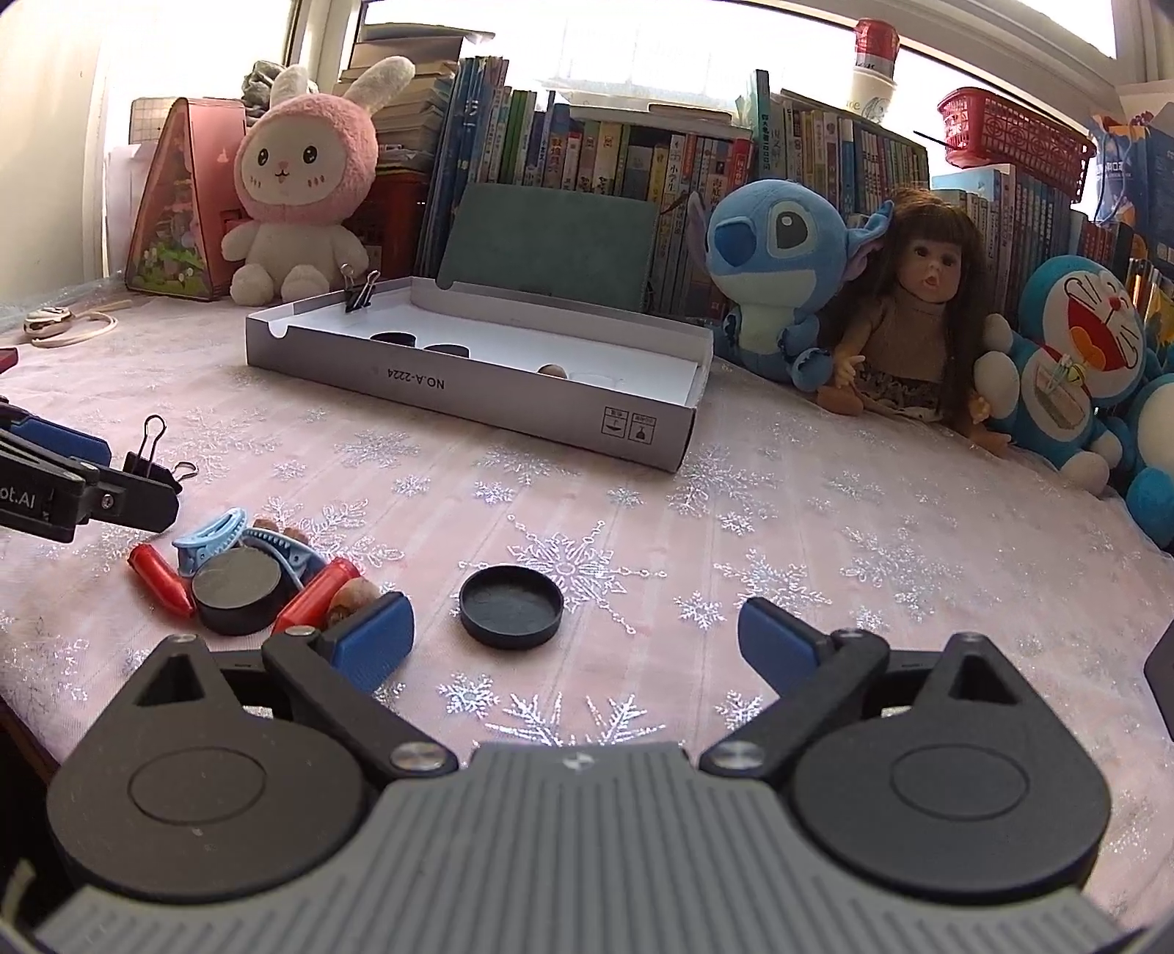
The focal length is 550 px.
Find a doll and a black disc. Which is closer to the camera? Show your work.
Doll: at (902, 326), depth ≈ 43.5 cm
Black disc: at (511, 607), depth ≈ 17.3 cm
Comparison: 17.3 < 43.5
Closer to the camera: black disc
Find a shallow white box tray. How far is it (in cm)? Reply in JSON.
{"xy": [637, 372], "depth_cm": 41.7}
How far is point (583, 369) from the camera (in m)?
0.403
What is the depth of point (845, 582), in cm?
21.5
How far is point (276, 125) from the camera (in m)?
0.407
